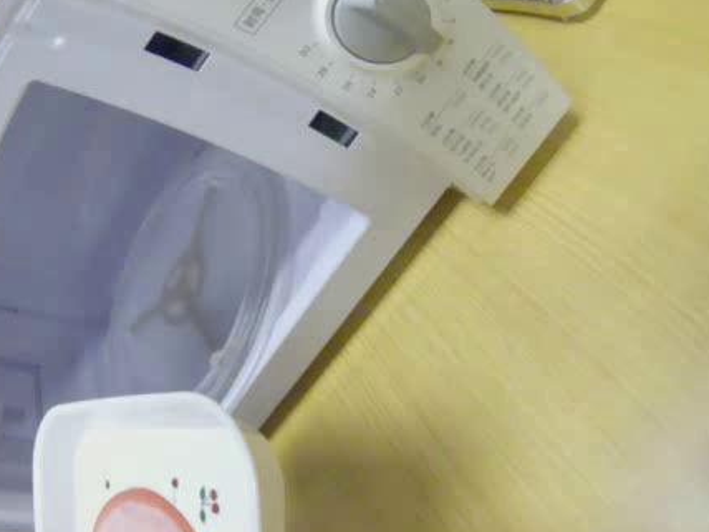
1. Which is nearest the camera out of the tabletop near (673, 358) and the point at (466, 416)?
the tabletop near (673, 358)
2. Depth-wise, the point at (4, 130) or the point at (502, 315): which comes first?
the point at (4, 130)
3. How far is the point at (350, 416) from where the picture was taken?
11.7 in
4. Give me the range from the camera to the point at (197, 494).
6.1 in
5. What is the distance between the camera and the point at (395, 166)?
9.9 in
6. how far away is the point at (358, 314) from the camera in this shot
12.8 in
